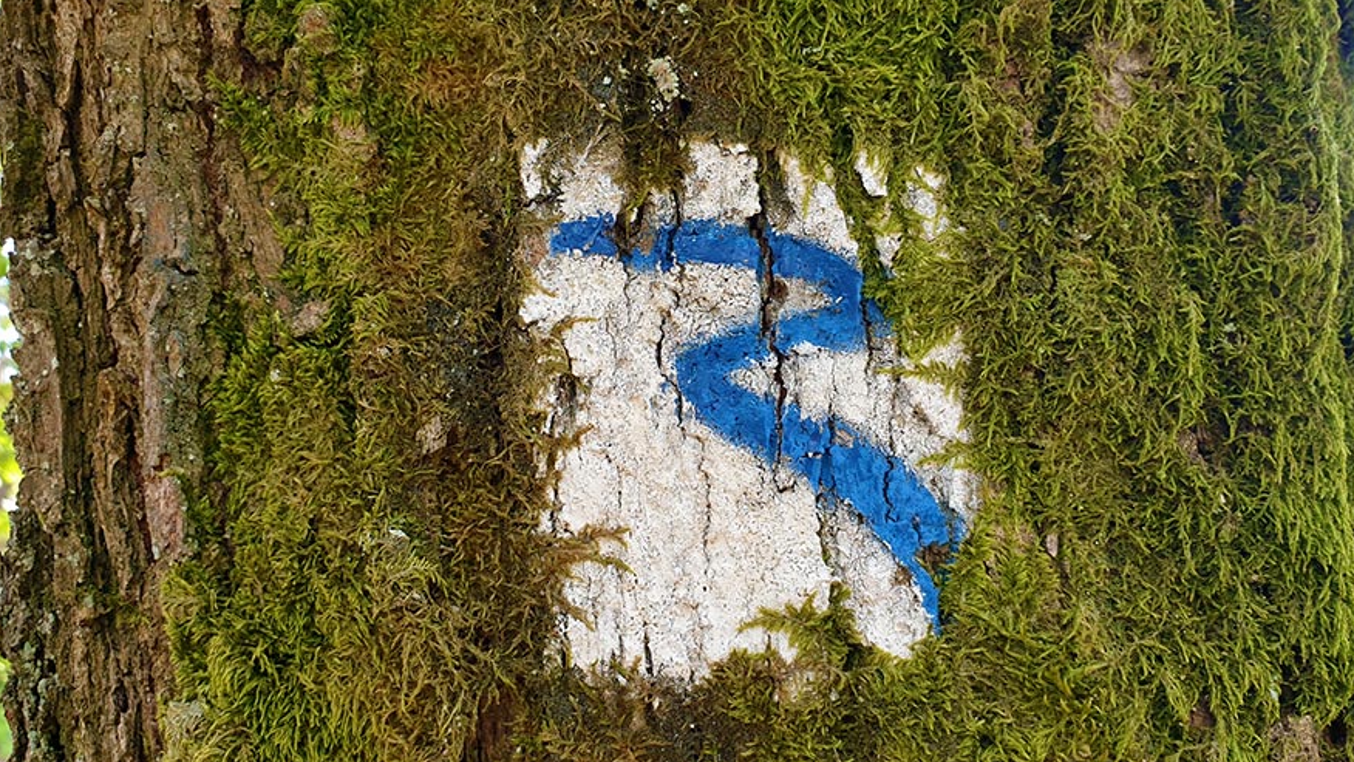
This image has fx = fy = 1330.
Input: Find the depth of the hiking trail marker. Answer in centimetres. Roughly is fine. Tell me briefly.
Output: Looks like 31 cm.
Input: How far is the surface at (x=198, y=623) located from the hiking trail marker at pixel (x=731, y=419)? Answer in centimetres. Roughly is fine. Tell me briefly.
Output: Around 14 cm.
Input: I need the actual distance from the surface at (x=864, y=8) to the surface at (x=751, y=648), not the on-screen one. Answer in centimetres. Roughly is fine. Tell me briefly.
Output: About 15 cm, straight-line.
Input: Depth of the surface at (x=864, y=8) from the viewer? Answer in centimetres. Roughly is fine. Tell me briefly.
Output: Close to 32 cm.
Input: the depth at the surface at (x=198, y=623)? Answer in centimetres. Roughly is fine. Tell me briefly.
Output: Looks like 33 cm.
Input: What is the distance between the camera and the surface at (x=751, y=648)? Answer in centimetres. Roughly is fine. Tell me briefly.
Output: About 31 cm.
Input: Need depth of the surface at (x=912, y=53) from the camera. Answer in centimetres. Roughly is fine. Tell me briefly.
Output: It's roughly 32 cm from the lens.
